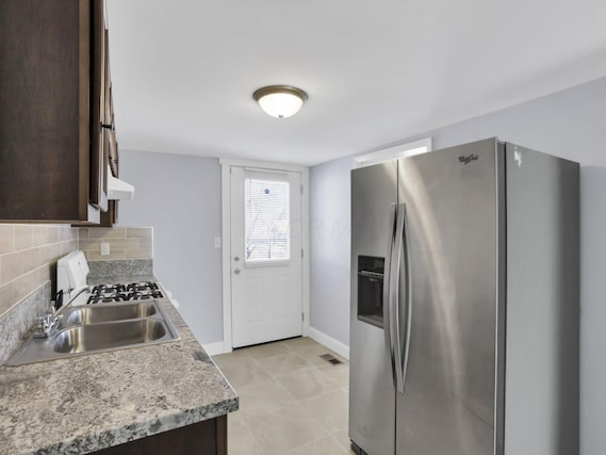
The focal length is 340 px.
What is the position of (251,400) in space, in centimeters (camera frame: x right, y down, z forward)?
(-41, 139, 279)

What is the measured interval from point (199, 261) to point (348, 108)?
94.2 inches

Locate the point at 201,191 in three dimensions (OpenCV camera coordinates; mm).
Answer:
(-1093, -392, 3781)

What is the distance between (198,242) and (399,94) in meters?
2.63

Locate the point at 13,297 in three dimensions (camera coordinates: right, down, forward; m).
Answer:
(-1.00, 0.24, 1.23)

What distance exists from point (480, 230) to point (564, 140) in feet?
3.26

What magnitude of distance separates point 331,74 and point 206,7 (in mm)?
696

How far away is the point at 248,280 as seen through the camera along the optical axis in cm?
406

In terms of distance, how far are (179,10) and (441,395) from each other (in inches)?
76.0

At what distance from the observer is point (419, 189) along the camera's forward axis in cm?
169

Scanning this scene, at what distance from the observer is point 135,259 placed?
2995mm

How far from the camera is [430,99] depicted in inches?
80.8

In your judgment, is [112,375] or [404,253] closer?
[112,375]

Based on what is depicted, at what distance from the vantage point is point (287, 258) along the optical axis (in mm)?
4271

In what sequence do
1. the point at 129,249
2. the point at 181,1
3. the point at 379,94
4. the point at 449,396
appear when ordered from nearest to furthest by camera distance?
the point at 181,1
the point at 449,396
the point at 379,94
the point at 129,249

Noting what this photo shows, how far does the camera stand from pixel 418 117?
2398 millimetres

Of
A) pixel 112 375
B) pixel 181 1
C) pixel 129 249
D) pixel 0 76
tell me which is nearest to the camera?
pixel 0 76

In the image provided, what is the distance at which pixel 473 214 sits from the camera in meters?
1.47

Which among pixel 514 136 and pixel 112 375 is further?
pixel 514 136

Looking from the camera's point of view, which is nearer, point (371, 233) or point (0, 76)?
point (0, 76)

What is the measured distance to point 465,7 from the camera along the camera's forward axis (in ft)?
3.97

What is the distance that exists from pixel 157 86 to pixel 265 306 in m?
2.86

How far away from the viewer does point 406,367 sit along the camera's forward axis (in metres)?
1.74
